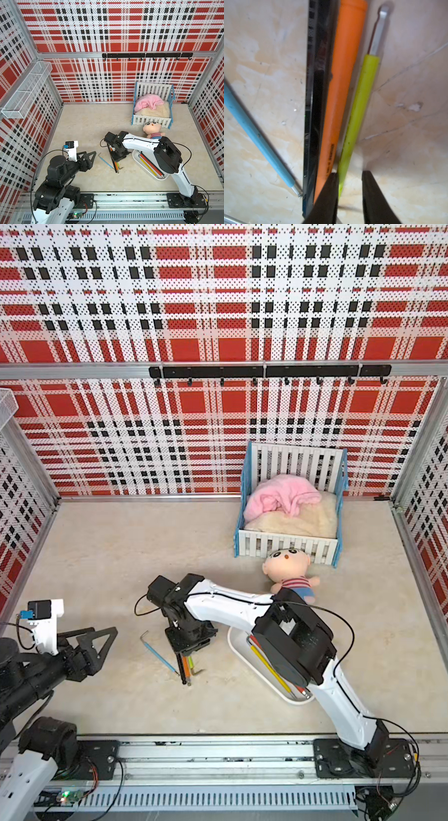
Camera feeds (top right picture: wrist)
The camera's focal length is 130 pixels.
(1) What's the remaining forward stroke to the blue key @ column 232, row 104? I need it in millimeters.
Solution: Roughly 14 mm.
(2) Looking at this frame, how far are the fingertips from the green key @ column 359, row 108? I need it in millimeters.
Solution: Roughly 58 mm.
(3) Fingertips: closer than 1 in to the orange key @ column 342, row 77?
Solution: No.
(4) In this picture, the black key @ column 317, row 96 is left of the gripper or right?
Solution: Left.
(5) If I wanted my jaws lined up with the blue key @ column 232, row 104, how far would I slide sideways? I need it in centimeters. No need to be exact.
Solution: 8 cm to the left.
